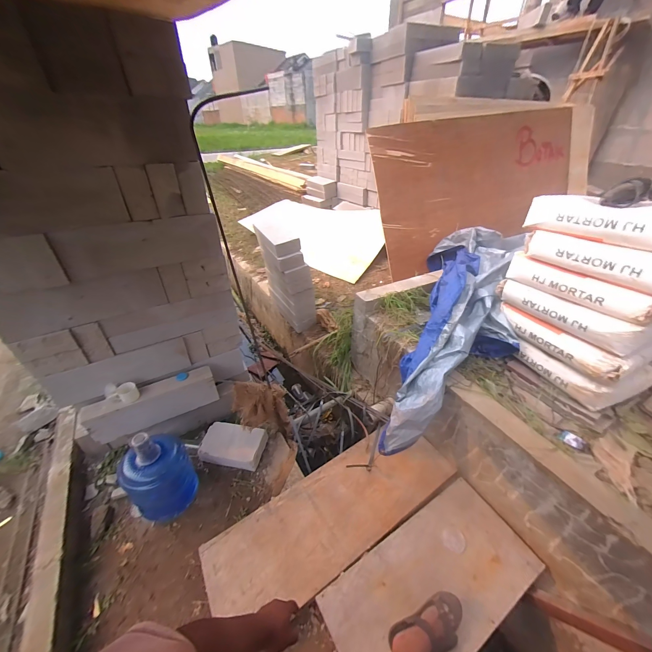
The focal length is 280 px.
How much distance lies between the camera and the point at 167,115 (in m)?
1.113

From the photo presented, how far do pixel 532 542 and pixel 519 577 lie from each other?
0.497 ft

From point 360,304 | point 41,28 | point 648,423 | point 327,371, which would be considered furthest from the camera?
point 327,371

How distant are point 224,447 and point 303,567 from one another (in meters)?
0.643

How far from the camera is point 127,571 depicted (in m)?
1.050

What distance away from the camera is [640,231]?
0.931 metres

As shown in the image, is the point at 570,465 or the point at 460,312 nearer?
the point at 570,465

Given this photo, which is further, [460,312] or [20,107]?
[460,312]

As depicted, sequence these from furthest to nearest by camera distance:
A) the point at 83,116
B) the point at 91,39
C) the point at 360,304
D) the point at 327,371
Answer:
the point at 327,371, the point at 360,304, the point at 83,116, the point at 91,39

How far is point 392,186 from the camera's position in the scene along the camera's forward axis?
2.103 meters

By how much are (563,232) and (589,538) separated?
1.108m

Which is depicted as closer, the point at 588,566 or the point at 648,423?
the point at 588,566

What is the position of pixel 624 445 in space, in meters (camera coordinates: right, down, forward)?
(1.163, 0.465, 1.100)

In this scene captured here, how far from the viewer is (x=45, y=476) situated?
117.9 centimetres

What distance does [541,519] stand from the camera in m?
1.100

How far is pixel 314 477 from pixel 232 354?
82.7cm

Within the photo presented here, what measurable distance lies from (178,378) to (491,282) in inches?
68.97

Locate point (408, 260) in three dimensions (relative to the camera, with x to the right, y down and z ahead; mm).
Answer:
(666, -527, 2275)

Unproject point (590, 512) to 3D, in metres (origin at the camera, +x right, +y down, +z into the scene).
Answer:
(0.889, 0.626, 0.948)

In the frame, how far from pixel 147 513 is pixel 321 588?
0.734 meters

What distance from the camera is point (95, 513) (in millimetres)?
1138

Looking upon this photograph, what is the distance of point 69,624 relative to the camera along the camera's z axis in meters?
0.890

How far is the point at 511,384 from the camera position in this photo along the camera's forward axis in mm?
1410
